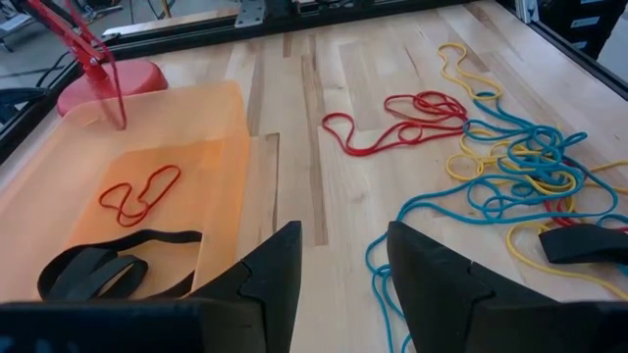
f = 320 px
Please report the distance between the lens and the spot at column 572, row 150. No need to be exact.
28 cm from the camera.

Estimate how far the spot at column 99, row 136 lies from the spot at column 192, row 267 in the physical scene. No need to be exact.
That's roughly 21 cm.

Can you tell how far the spot at column 192, row 267 is from the camera? No need to be exact.
26 cm, roughly.

Which has the larger distance to the camera, the spot at column 582, row 225 or the spot at column 99, row 136?
The spot at column 99, row 136 lies farther out.

The spot at column 343, row 53 and the spot at column 499, row 277: which of them is farther from the lens?
The spot at column 343, row 53 sits farther back.

What is the distance between the camera and the spot at column 531, row 23? No need to be exact.
About 45 cm from the camera.

How far off is the spot at column 343, row 53 from the spot at column 531, row 23? No need to be exact.
About 27 cm.

